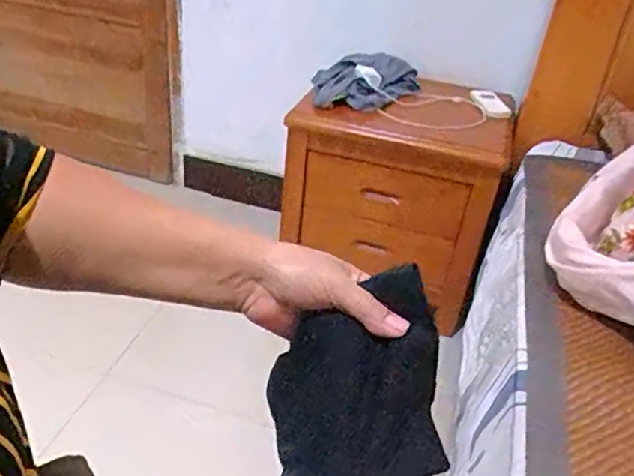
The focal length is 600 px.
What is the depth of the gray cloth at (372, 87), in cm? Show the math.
Opposite edges: (312, 84), (417, 81)
Real span ≈ 26.9 cm
Span in the image = √((417 - 312)² + (84 - 81)²) = 105 px
Distance from the camera = focal length × real span / span in the image = 600 × 26.9 / 105 = 153.7 cm
